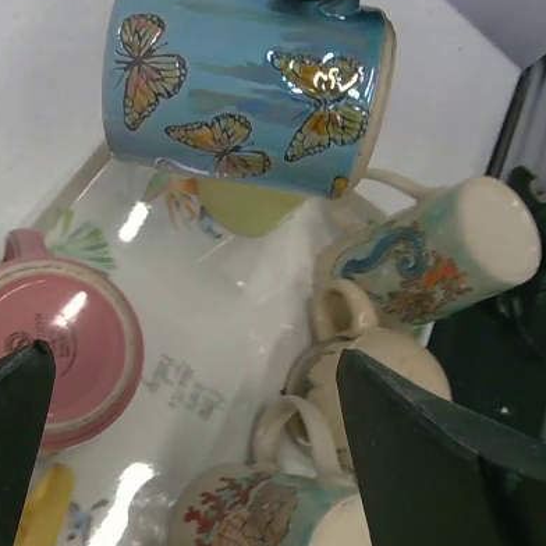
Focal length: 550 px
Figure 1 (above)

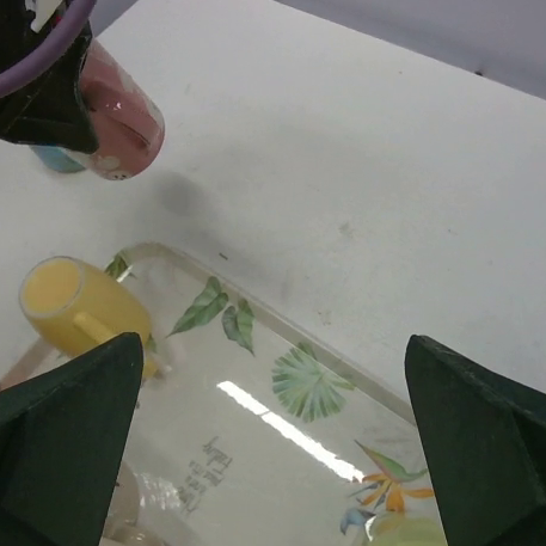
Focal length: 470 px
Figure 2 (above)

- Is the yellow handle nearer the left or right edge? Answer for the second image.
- left
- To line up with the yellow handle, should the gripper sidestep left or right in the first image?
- left
